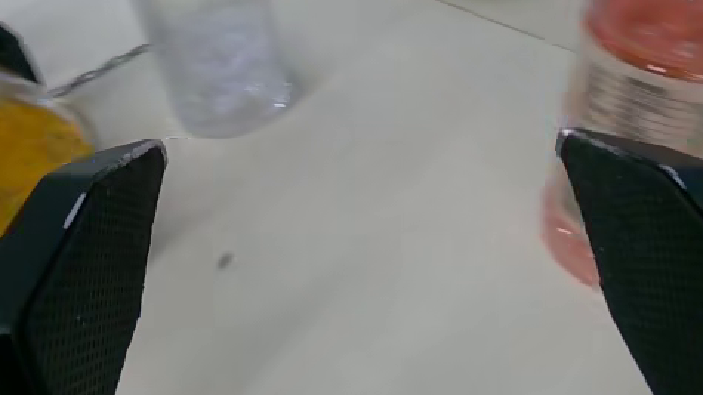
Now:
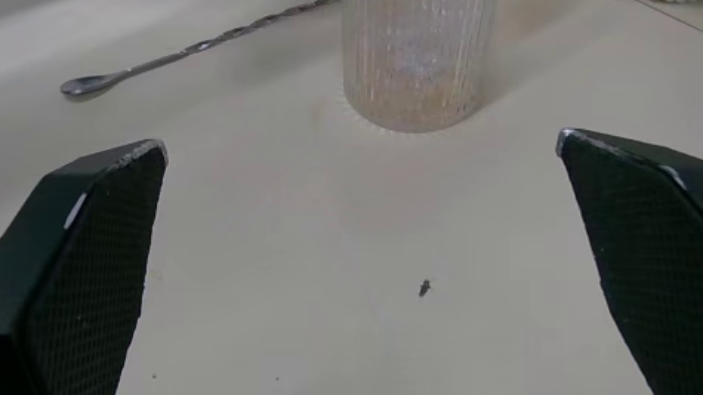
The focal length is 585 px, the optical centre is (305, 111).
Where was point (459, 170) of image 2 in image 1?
[263, 161]
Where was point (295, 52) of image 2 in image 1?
[136, 83]
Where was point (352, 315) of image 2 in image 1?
[161, 290]
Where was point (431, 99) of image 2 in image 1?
[232, 106]
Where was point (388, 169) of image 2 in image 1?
[204, 169]
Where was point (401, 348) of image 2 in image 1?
[198, 308]
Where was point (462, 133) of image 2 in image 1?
[269, 130]
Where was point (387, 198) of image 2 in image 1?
[200, 193]
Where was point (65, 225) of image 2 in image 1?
on the gripper
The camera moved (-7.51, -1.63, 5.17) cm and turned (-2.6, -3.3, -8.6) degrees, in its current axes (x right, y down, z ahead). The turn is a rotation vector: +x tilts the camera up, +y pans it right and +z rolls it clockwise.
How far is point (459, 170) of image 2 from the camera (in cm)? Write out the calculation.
Same point in image 1: (263, 161)
Lens distortion: small
With the camera's turn undone = (263, 161) rotated by (2.6, 3.3, 8.6) degrees = (292, 130)
Parallax in x = 292 - 459 = -167 px
Pixels from centre = 292 - 305 = -13 px
Depth = (focal length * move right - pixels from centre * move ahead) / parallax = (585 * (-7.51) - (-13) * 5.17) / (-167) = (-4393.35 - (-67.21)) / (-167) = -4326.14 / (-167) = 25.9 cm
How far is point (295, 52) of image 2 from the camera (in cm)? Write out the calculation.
Same point in image 1: (136, 83)
Lens distortion: small
With the camera's turn undone = (136, 83) rotated by (2.6, 3.3, 8.6) degrees = (179, 35)
Parallax in x = 179 - 295 = -116 px
Pixels from centre = 179 - 305 = -126 px
Depth = (focal length * move right - pixels from centre * move ahead) / parallax = (585 * (-7.51) - (-126) * 5.17) / (-116) = (-4393.35 - (-651.42)) / (-116) = -3741.93 / (-116) = 32.3 cm
